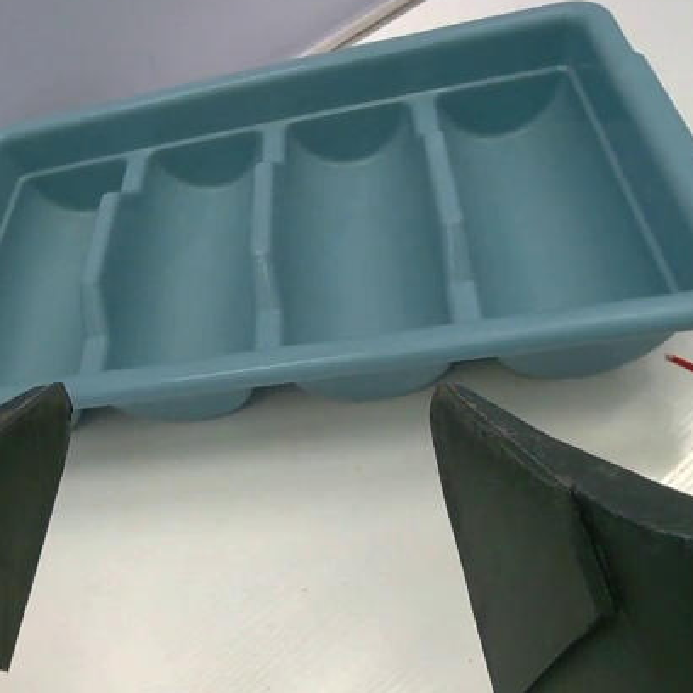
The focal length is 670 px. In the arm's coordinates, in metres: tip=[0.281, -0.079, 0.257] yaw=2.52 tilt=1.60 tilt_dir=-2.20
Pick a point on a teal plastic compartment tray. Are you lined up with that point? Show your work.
Teal plastic compartment tray: at (343, 225)
Spot straight below the gripper: (391, 668)
Offset right in the picture ≈ 0.002 m
Offset up in the picture ≈ 0.308 m
Picture right, in the arm's axes = (cos(yaw), sin(yaw)) = (cos(2.52), sin(2.52)) = (-0.813, 0.582)
Picture up, in the arm's axes = (-sin(yaw), cos(yaw)) = (-0.582, -0.813)
Move = offset right × picture right + offset up × picture up = 0.002 × (-0.813, 0.582) + 0.308 × (-0.582, -0.813) = (-0.181, -0.249) m
Goal = tip + move = (0.281, -0.079) + (-0.181, -0.249) = (0.100, -0.328) m
Distance to move = √((-0.181)² + (-0.249)²) = 0.308 m
Lined up (within 0.02 m)? 0.308 ≥ 0.02, so no
